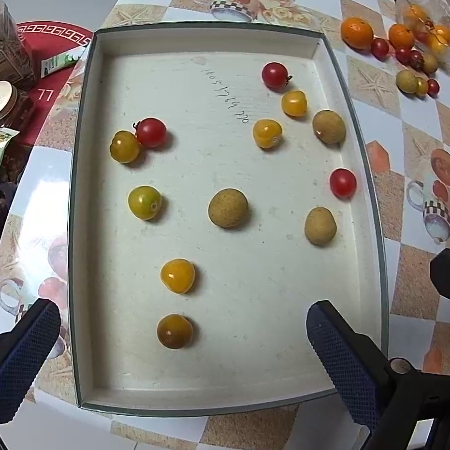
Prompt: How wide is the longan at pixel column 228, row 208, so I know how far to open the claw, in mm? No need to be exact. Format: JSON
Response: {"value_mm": 27}

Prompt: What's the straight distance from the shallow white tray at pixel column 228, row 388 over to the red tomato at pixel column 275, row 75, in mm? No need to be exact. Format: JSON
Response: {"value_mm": 244}

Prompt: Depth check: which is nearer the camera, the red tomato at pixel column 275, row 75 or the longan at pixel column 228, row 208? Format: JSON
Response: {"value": "longan"}

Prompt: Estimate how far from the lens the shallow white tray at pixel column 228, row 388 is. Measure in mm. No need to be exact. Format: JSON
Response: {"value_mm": 183}

